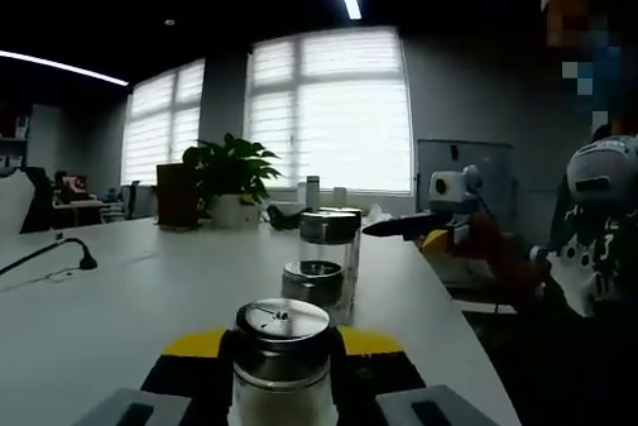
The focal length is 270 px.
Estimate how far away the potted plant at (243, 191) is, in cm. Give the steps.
Real span: about 32.7 cm
Opposite edges: (223, 145), (257, 221)
Span in the image = sqrt((257 - 223)^2 + (221 - 145)^2) = 83 px
Depth = focal length * real span / span in the image = 270 * 32.7 / 83 = 106.4 cm
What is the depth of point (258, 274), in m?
0.448
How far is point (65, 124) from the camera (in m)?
3.413
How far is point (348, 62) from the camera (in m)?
2.309
